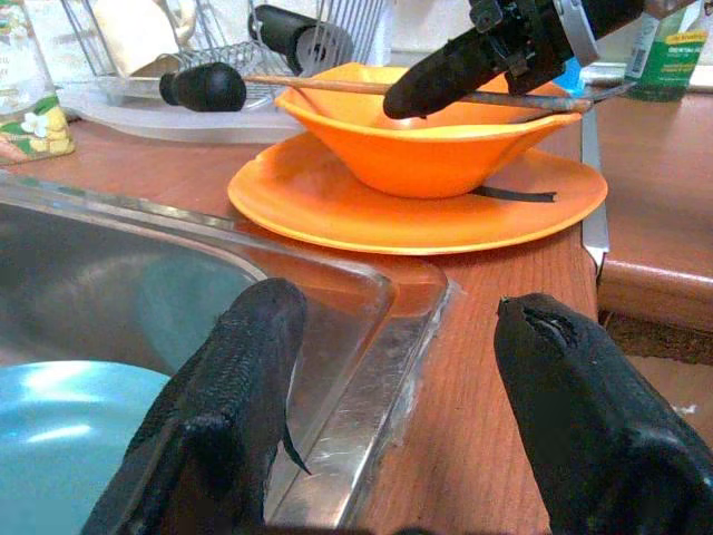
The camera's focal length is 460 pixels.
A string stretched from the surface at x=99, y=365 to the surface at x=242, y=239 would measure 6 inches.
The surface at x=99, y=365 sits 12 inches from the camera.
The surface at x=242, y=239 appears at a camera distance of 10 inches.
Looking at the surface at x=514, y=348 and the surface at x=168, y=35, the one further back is the surface at x=168, y=35.
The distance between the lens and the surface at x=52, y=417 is 11 inches.
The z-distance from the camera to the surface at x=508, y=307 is 4 inches.
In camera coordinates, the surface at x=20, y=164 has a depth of 14 inches.
